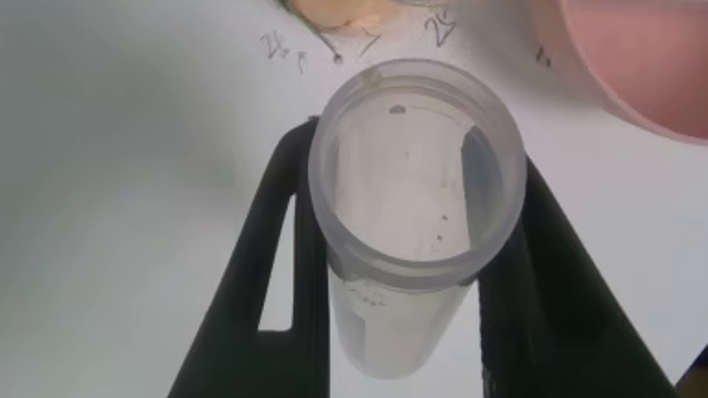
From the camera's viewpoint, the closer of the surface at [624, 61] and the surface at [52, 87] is the surface at [52, 87].
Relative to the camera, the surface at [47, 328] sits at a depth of 270 mm.
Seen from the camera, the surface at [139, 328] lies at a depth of 278 mm.
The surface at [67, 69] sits 255 mm from the camera.
